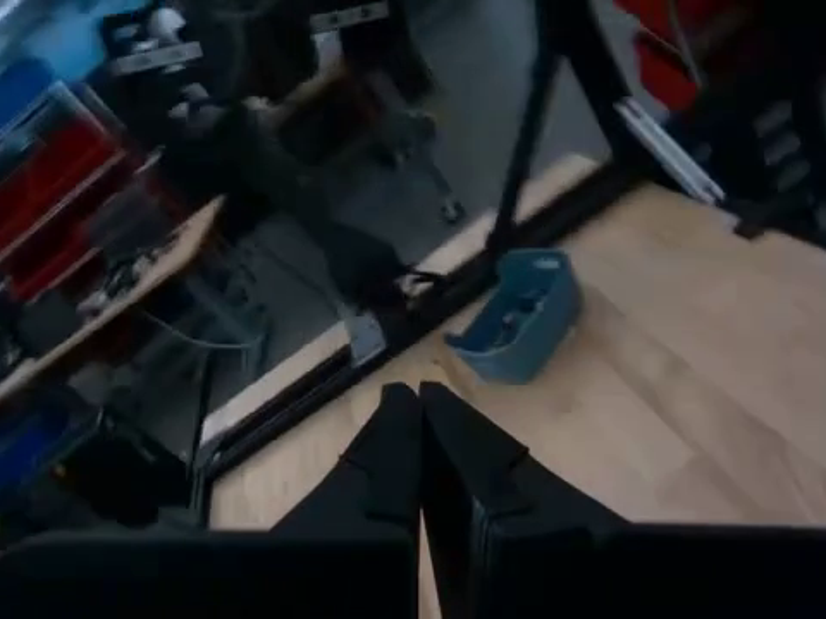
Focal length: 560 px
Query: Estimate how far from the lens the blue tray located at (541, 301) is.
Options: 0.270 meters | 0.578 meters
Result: 0.578 meters
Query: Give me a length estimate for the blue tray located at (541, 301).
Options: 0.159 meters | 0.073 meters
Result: 0.159 meters
